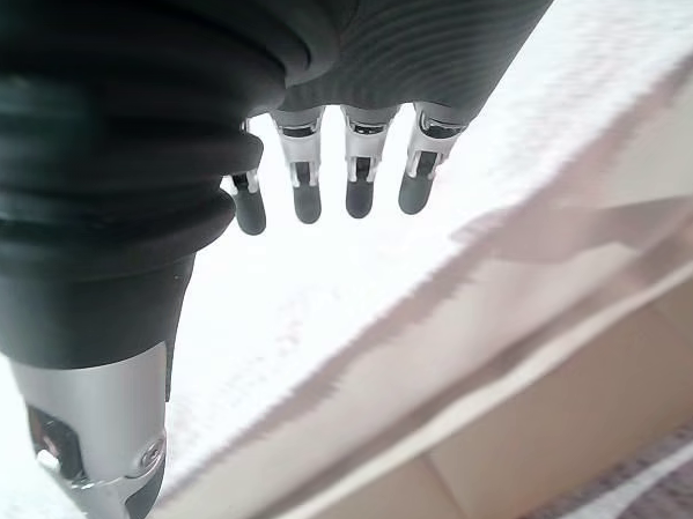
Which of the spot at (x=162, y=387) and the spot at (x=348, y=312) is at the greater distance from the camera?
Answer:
The spot at (x=348, y=312)
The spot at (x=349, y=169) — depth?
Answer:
15.5cm
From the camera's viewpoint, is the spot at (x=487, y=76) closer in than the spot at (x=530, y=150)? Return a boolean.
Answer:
True
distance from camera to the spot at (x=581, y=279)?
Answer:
31.0cm
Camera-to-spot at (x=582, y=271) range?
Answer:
30.7cm
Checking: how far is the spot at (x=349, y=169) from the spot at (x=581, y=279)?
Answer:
24.9cm
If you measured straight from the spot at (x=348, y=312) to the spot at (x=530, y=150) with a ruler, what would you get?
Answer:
16.2cm
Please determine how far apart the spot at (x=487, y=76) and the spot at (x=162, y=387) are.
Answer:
10.6cm
